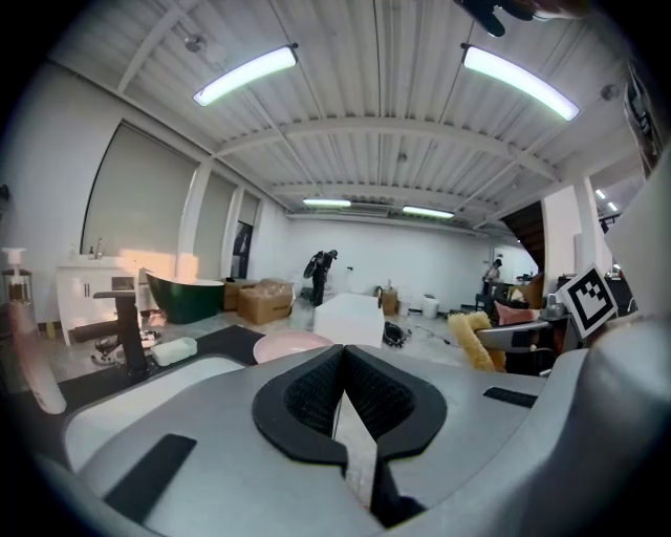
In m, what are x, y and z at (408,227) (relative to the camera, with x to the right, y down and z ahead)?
(2.034, -1.212, 4.517)

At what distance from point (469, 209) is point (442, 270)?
188.5 cm

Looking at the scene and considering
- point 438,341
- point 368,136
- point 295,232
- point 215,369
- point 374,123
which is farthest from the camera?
point 295,232

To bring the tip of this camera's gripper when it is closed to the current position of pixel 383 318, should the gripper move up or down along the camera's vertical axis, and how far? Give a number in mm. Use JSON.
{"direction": "down", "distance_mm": 501}

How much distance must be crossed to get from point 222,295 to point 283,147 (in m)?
2.687

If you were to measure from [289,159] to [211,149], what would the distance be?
1418 mm

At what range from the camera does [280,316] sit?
258.8 cm

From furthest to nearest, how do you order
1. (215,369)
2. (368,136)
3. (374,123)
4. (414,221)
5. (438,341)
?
(414,221)
(438,341)
(368,136)
(374,123)
(215,369)

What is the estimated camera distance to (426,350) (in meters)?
2.004

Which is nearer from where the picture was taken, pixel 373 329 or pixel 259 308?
pixel 373 329

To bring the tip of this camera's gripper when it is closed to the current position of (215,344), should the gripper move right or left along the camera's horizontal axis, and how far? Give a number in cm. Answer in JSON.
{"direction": "left", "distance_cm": 40.5}

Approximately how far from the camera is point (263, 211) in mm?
3826

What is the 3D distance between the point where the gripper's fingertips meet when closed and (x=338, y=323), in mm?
1560

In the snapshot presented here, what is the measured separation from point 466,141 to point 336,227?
394.4cm

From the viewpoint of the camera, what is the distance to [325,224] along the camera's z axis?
4.933 m

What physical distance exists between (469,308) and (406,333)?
297.8 centimetres

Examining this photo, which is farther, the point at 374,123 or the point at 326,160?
the point at 326,160

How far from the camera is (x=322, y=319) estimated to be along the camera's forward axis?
5.309 feet

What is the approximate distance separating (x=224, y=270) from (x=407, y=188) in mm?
4232

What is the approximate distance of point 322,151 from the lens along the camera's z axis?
7.631 feet

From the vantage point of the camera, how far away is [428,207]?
367.5 cm

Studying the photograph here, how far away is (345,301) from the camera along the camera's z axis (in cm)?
229.5

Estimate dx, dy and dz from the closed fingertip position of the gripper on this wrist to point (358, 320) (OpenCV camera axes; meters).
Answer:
(0.165, 0.479, 1.433)

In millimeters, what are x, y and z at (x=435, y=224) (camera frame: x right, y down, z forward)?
(2722, -1217, 4114)

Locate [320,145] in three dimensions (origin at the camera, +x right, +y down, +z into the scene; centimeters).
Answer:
(-32.7, -195.4, 217.6)

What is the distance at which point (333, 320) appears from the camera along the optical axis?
1.590 meters
